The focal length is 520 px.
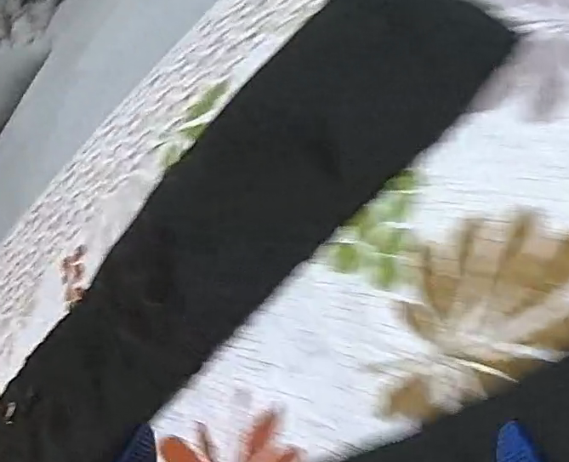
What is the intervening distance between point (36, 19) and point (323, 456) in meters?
1.345

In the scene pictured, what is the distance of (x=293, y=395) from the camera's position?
0.309 m

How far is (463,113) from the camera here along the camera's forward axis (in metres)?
0.311

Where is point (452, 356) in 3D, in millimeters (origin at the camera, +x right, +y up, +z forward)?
(86, -63, 251)

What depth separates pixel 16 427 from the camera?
0.524 meters

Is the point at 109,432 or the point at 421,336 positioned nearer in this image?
the point at 421,336

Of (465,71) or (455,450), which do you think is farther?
(465,71)

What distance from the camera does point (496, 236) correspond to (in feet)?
0.866

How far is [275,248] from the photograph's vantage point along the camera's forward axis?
36.8 cm

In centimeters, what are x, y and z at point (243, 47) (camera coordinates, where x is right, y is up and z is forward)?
(-4.6, 19.7, 53.3)

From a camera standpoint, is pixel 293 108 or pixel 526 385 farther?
pixel 293 108

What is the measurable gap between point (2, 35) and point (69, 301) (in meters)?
0.878

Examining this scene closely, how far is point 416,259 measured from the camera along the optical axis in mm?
291

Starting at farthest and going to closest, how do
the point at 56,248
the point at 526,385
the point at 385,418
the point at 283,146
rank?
1. the point at 56,248
2. the point at 283,146
3. the point at 385,418
4. the point at 526,385

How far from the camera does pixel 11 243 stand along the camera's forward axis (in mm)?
792

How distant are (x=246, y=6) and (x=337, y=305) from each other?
1.353 ft

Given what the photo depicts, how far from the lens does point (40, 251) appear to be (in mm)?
704

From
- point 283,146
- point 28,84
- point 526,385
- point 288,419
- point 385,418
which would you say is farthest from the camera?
point 28,84

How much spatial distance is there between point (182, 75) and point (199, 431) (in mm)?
423

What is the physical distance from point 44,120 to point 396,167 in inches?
32.11

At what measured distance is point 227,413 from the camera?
1.112ft

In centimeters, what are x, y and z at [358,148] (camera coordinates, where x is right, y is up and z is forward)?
(5.1, 5.8, 35.6)

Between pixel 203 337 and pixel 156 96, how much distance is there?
36.5 cm
